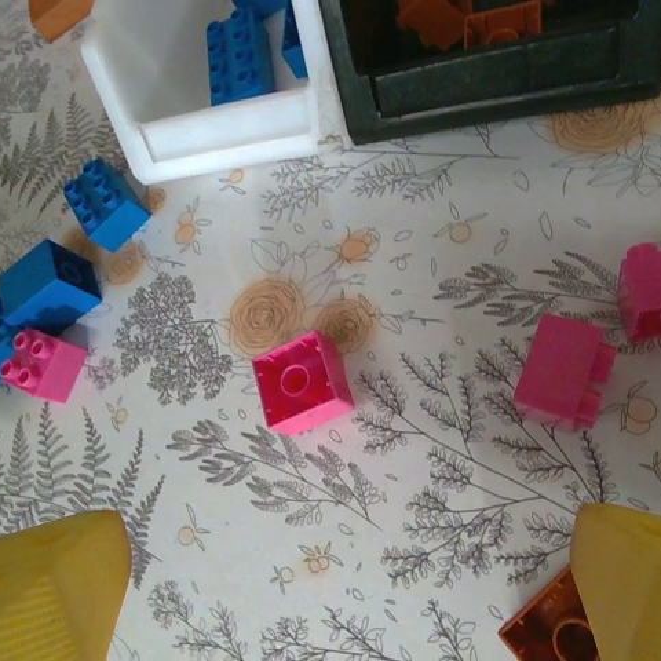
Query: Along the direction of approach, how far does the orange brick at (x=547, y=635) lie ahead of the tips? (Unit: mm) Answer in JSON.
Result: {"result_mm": 34}
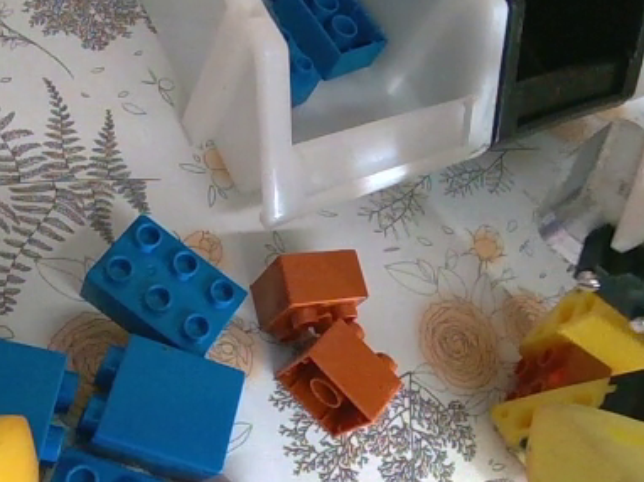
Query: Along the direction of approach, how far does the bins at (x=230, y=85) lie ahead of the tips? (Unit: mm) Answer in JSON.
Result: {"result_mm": 161}
